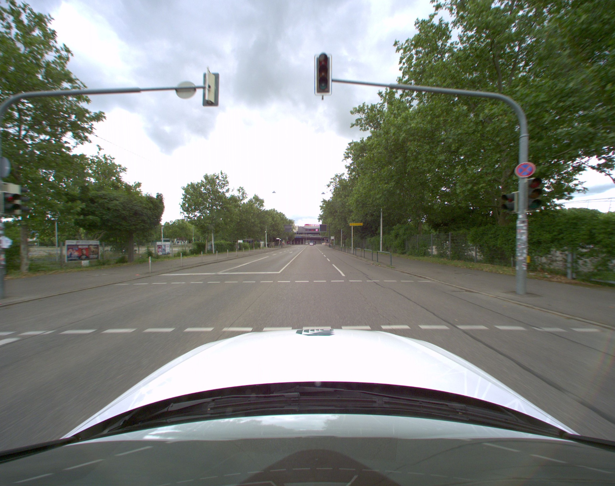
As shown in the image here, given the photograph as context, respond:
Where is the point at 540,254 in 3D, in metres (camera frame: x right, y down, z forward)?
(9.95, 0.57, 10.03)

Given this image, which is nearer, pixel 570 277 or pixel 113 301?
pixel 113 301

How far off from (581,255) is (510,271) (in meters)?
2.24

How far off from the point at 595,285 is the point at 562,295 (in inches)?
108

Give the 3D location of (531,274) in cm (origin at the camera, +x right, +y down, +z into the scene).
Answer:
(909, 134, 950)

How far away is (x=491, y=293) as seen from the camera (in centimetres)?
693

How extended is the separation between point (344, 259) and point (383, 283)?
42.2 ft

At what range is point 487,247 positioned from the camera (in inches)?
512

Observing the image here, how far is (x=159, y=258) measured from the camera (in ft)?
66.1

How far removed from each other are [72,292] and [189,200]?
64.2 ft

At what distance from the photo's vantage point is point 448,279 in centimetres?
921

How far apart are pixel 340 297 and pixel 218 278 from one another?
6.50 meters

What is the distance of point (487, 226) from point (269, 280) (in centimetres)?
1232

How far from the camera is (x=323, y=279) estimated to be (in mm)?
9570

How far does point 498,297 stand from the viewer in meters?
6.55

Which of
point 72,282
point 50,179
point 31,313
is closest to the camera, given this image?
point 31,313

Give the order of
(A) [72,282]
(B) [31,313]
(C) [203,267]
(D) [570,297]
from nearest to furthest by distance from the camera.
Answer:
(B) [31,313], (D) [570,297], (A) [72,282], (C) [203,267]

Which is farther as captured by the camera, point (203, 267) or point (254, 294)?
point (203, 267)

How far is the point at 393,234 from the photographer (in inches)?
1024

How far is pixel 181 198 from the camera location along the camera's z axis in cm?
2678

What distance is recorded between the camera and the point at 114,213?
44.8ft

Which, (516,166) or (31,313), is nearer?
(31,313)

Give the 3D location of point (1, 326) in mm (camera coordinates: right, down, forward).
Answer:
(-5961, 1615, 4423)
